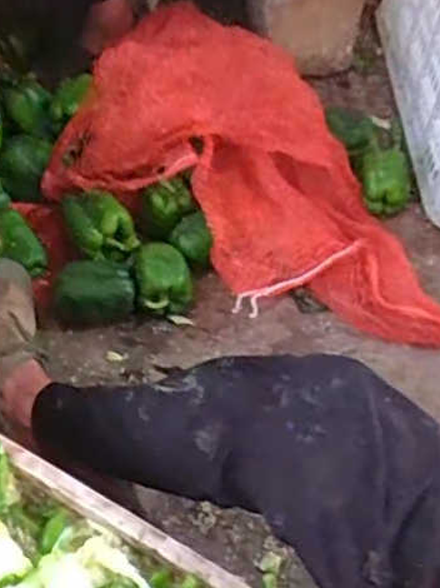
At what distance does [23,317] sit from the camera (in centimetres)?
92.9

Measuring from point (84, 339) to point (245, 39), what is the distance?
1.694 ft

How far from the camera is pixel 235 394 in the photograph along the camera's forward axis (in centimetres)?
61.9

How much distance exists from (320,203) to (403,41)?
34.7 cm

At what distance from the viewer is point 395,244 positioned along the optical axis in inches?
41.18

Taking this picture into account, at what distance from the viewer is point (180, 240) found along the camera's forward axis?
1.022 meters

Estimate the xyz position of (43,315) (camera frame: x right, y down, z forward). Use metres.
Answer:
(-0.244, 0.031, 0.982)

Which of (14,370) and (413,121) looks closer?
(14,370)

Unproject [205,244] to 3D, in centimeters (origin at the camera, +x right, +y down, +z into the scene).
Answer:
(-2.0, -6.6, 99.0)

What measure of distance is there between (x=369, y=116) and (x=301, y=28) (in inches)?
6.84

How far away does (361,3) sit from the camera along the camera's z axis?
4.133ft

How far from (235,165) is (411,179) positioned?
0.274 meters

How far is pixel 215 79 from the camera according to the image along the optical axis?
1.103 m

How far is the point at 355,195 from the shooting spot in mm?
1063

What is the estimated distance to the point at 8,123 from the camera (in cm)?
113.6

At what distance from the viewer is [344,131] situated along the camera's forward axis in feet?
3.793

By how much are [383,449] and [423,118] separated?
0.743 meters

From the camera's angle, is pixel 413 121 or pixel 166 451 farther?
pixel 413 121

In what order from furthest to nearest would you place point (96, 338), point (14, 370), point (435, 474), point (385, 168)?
point (385, 168) → point (96, 338) → point (14, 370) → point (435, 474)

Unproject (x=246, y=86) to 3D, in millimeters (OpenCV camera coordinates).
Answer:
(39, -303, 1102)

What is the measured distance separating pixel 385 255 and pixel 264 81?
31.6 cm

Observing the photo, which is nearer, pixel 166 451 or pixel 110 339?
pixel 166 451

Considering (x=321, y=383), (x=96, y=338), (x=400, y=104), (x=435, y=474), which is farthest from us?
(x=400, y=104)
